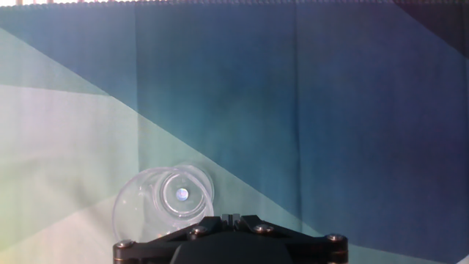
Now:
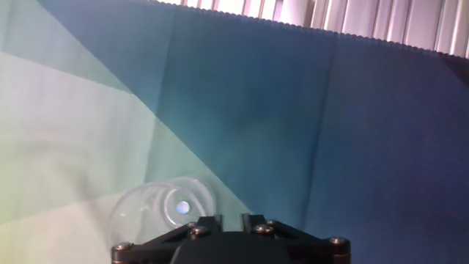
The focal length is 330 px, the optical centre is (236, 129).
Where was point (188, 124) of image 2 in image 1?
[170, 114]
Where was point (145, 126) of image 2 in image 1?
[129, 124]
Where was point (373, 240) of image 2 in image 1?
[367, 187]
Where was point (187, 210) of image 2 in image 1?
[186, 196]
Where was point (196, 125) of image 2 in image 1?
[178, 114]
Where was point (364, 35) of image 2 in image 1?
out of view
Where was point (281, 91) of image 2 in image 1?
[253, 64]
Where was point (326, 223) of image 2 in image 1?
[320, 180]
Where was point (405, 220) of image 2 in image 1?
[393, 162]
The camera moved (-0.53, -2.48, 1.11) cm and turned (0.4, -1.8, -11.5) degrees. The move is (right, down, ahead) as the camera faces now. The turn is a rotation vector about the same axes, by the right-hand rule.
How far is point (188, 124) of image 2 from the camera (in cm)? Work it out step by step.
Same point in image 1: (170, 114)
Lens distortion: small
Without the rotation = (170, 114) rotated by (-0.4, 1.8, 11.5) degrees = (185, 105)
Disparity in y = 105 − 124 = -19 px
Pixels from centre = 105 − 129 = -24 px
Depth = (focal length × move down − pixels from centre × move ahead) ÷ disparity = (330 × (-2.48) − (-24) × 1.11) ÷ (-19) = (-818.4 − (-26.64)) ÷ (-19) = -791.76 ÷ (-19) = 41.7 cm
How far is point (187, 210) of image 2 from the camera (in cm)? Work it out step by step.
Same point in image 1: (186, 196)
Lens distortion: small
Without the rotation = (186, 196) rotated by (-0.4, 1.8, 11.5) degrees = (184, 188)
Disparity in y = 188 − 210 = -22 px
Pixels from centre = 188 − 129 = 59 px
Depth = (focal length × move down − pixels from centre × move ahead) ÷ disparity = (330 × (-2.48) − 59 × 1.11) ÷ (-22) = (-818.4 − 65.49) ÷ (-22) = -883.89 ÷ (-22) = 40.2 cm
